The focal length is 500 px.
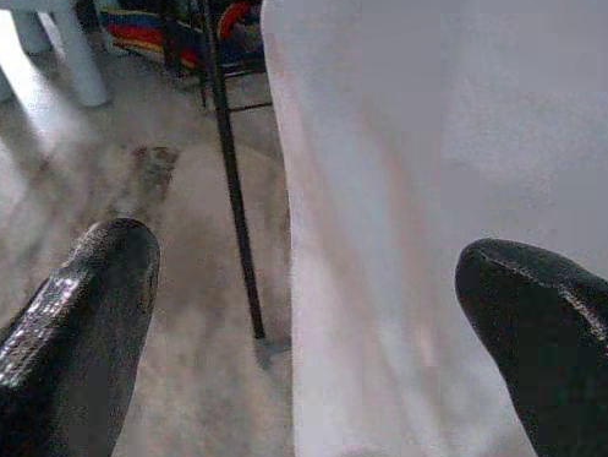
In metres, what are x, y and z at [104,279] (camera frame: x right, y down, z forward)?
(-0.030, 0.008, 0.073)

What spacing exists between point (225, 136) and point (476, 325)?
517mm

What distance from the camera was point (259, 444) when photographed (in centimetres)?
69.6

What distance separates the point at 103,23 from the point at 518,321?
3.937 feet

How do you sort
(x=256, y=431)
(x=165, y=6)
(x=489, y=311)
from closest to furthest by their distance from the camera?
(x=489, y=311), (x=256, y=431), (x=165, y=6)

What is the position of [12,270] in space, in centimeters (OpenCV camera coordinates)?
(-52.2, 7.4, 86.4)

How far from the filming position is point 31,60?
4.163ft

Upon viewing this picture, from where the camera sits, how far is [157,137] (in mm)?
1094

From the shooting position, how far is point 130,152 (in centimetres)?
106.2

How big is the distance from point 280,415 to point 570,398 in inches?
27.65

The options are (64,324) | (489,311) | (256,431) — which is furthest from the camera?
(256,431)

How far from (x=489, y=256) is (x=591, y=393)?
31mm

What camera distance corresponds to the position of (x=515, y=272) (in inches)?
3.32

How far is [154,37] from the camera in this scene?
106.6 cm

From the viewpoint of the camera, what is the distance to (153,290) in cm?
10.3

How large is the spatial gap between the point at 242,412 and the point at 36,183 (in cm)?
64.7

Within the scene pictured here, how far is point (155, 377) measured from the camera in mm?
750

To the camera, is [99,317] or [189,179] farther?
[189,179]

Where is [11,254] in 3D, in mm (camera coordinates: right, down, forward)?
(-536, 47, 885)

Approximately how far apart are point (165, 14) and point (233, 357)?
699 millimetres

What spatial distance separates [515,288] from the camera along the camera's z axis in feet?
0.276

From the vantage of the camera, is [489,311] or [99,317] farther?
[489,311]

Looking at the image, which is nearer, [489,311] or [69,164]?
[489,311]
